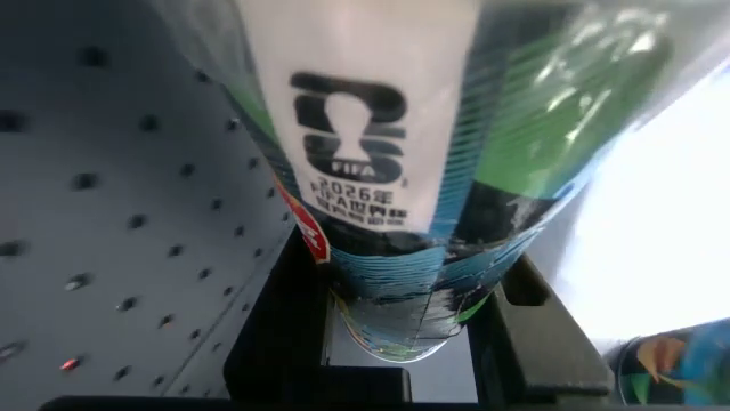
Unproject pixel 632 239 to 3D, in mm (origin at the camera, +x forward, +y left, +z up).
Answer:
(274, -197, -21)

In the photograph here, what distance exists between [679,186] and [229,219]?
33.7 cm

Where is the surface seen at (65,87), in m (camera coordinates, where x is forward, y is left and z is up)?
(0.092, 0.074, 0.031)

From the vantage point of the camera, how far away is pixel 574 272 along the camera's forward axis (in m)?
0.264

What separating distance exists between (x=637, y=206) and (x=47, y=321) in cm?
35.6

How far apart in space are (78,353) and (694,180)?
0.407 m

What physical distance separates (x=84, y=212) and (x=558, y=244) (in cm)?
28.1

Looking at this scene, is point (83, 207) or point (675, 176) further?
point (675, 176)

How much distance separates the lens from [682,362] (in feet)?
0.655

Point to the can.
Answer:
(422, 170)

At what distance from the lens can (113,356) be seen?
14.3 cm

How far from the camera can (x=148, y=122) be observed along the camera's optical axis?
4.55 inches

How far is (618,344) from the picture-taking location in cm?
23.7

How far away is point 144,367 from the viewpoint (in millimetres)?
160

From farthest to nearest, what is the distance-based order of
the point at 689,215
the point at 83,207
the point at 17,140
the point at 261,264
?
1. the point at 689,215
2. the point at 261,264
3. the point at 83,207
4. the point at 17,140

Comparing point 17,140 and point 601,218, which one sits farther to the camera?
point 601,218

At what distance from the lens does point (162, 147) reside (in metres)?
0.124

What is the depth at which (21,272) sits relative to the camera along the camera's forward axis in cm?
10.1
